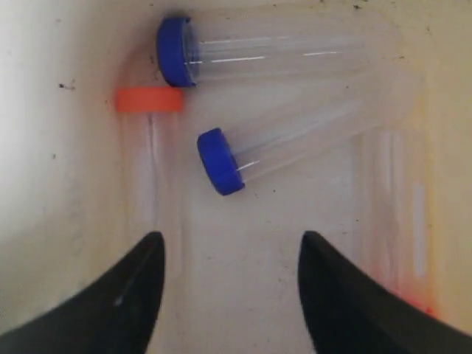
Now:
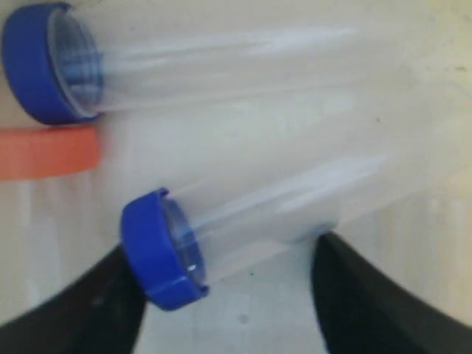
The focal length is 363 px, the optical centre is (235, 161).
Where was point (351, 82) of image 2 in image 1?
[330, 66]
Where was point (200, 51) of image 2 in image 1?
[237, 53]
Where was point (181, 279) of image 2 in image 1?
[232, 173]
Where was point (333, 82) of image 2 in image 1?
[319, 66]
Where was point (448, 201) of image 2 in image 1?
[396, 137]
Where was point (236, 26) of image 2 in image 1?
[258, 37]
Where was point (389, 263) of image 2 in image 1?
[361, 179]
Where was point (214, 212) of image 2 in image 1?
[248, 152]
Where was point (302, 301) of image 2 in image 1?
[307, 207]
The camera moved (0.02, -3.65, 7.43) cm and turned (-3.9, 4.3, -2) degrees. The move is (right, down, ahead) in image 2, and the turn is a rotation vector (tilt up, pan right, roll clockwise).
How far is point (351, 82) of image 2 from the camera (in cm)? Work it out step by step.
Same point in image 1: (330, 66)
Lens distortion: small
Without the rotation = (330, 66) rotated by (3.9, -4.3, 2) degrees = (307, 44)
Parallax in x = 307 − 351 = -44 px
Pixels from centre = 307 − 235 = 72 px
Depth = (focal length × move right − pixels from centre × move ahead) / parallax = (363 × 0.02 − 72 × 7.43) / (-44) = (7.26 − 534.96) / (-44) = -527.7 / (-44) = 12.0 cm
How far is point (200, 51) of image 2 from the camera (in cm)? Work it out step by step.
Same point in image 1: (237, 53)
Lens distortion: small
Without the rotation = (237, 53) rotated by (3.9, -4.3, 2) degrees = (214, 25)
Parallax in y = 25 − 51 = -26 px
Pixels from centre = 25 − 161 = -136 px
Depth = (focal length × move down − pixels from centre × move ahead) / parallax = (363 × (-3.65) − (-136) × 7.43) / (-26) = (-1324.95 − (-1010.48)) / (-26) = -314.47 / (-26) = 12.1 cm
